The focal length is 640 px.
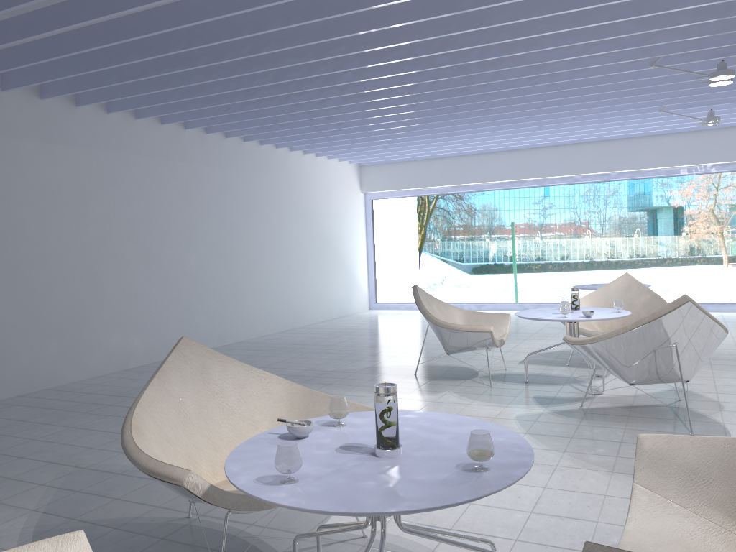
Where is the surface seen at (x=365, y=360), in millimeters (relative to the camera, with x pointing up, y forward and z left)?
(-811, 6118, 24)

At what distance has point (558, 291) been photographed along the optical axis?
11179 millimetres

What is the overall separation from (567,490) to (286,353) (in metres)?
4.35

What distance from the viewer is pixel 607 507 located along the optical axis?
2.56m

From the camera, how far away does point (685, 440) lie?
193cm

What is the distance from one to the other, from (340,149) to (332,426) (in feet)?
23.9

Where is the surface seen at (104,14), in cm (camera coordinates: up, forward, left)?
(148, 361, 149)

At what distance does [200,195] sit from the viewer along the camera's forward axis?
7.20 m

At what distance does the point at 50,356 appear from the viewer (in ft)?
17.9

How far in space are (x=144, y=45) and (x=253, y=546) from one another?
3.49 m

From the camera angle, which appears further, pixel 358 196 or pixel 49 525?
pixel 358 196

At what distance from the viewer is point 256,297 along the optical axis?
8115 mm

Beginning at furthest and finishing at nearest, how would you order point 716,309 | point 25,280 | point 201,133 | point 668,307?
point 716,309 → point 201,133 → point 25,280 → point 668,307

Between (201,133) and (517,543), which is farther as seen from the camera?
(201,133)

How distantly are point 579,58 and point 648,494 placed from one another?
4.17 meters

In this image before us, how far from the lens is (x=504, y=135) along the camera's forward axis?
858 centimetres

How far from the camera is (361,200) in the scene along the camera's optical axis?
10790mm

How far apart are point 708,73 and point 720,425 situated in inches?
138

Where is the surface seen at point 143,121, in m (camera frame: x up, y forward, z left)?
(1.56, 6.45, 2.27)

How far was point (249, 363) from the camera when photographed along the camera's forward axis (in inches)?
245

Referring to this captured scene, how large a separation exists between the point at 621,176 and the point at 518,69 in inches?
174

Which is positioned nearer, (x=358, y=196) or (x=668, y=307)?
(x=668, y=307)

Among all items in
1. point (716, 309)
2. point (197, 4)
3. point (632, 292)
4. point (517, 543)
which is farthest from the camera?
point (716, 309)
